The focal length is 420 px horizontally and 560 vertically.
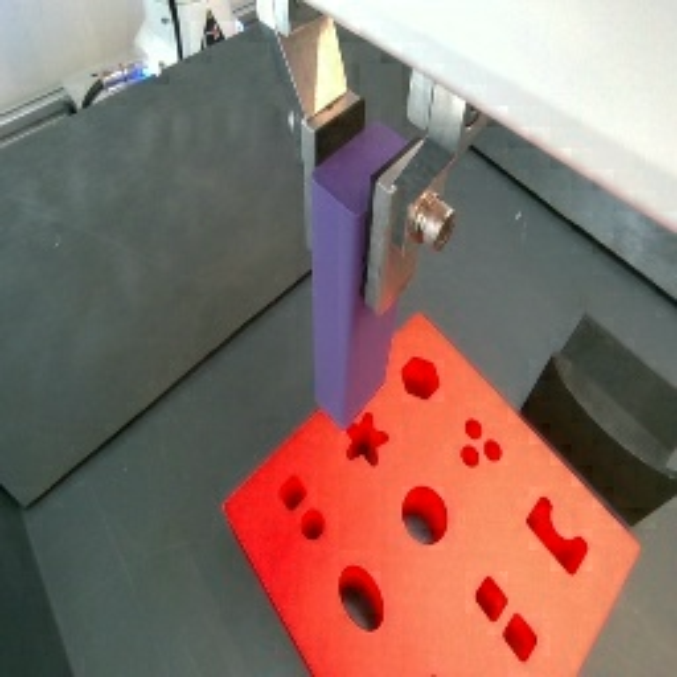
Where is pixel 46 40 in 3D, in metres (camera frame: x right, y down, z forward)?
(-0.467, -0.370, 0.674)

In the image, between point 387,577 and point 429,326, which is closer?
point 387,577

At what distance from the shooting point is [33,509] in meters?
0.37

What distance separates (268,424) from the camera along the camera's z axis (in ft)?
1.34

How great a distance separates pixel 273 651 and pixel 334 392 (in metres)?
0.21

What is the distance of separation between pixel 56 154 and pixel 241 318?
199 millimetres

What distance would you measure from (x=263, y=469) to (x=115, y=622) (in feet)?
0.49

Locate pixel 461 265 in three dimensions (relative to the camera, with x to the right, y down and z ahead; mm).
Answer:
(161, -70, 508)

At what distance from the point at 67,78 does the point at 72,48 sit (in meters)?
0.04

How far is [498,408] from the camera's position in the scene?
362 millimetres

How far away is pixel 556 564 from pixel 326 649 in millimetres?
175

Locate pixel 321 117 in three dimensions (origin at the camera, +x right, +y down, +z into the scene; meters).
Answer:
(-0.003, -0.052, 0.129)

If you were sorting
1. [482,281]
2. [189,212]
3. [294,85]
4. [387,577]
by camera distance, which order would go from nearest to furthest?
[294,85]
[387,577]
[189,212]
[482,281]

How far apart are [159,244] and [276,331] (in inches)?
5.34

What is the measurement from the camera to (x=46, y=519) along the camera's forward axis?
36.3 centimetres

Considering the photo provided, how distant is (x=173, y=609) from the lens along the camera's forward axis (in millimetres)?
332

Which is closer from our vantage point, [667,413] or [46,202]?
[46,202]

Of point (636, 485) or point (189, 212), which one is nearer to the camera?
point (636, 485)

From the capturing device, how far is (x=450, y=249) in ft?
1.71

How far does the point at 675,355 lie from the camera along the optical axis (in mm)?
453

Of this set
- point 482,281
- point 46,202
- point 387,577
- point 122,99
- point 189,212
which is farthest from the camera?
point 482,281

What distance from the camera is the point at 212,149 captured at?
1.378 feet

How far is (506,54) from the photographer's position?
0.07 m
